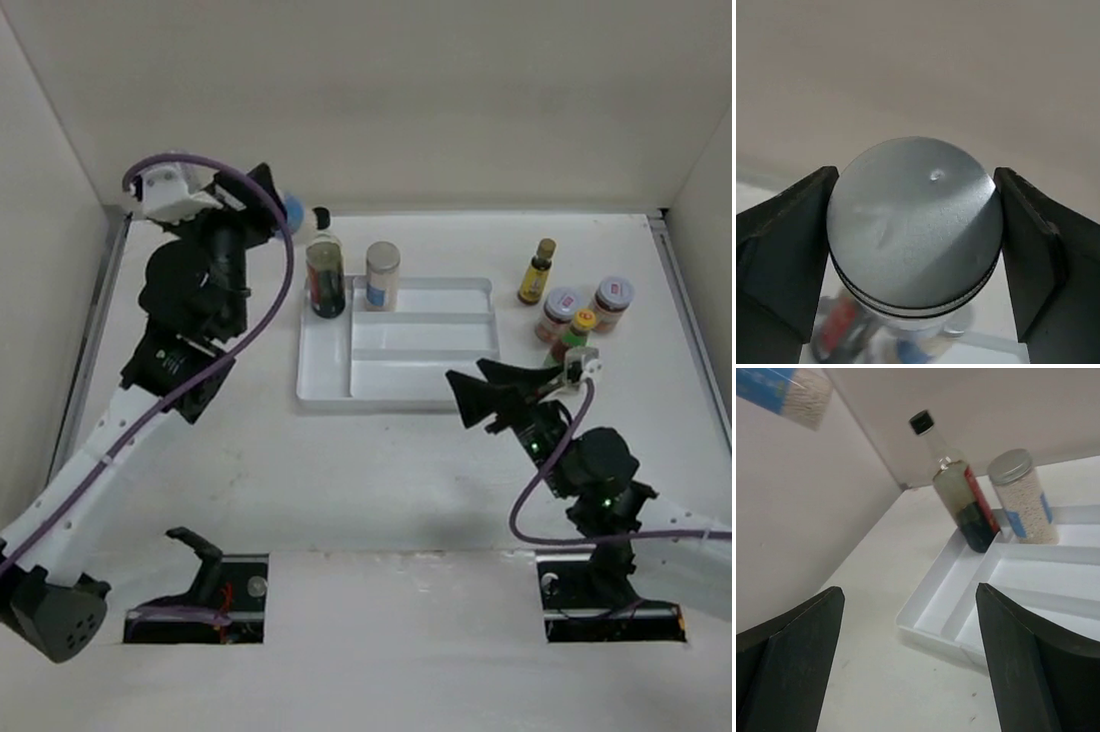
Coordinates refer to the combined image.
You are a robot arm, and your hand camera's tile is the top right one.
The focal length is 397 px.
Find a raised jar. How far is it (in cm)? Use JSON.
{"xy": [916, 223], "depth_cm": 12.1}
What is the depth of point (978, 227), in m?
0.124
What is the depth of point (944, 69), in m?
0.568
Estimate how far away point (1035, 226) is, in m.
0.091
